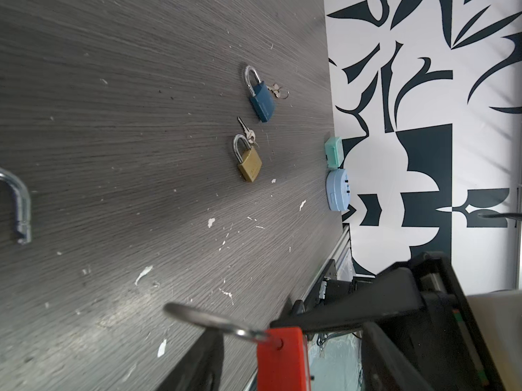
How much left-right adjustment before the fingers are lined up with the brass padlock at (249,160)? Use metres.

Estimate: 0.045 m left.

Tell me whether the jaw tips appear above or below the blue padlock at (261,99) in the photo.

In the photo, the jaw tips are below the blue padlock at (261,99).

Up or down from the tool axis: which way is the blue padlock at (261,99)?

It's up.

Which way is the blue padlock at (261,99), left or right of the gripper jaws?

Easy: left.

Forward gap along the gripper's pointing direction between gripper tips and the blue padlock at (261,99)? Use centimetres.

I'd say 27.0 cm.

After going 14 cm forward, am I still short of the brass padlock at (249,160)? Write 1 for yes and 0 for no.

1

